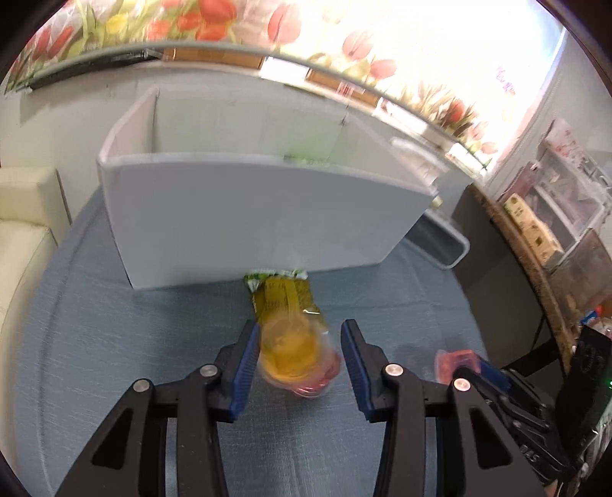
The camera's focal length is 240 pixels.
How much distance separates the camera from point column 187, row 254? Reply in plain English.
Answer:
The distance between the camera and point column 187, row 254 comes out to 15.7cm.
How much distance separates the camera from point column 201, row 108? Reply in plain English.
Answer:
The distance between the camera and point column 201, row 108 comes out to 22.8cm.
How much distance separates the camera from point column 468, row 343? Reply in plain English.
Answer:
The distance between the camera and point column 468, row 343 comes out to 26.4cm.
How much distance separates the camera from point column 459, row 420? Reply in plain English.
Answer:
The distance between the camera and point column 459, row 420 comes out to 4.8cm.
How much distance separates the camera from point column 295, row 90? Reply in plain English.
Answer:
The distance between the camera and point column 295, row 90 comes out to 37.3cm.
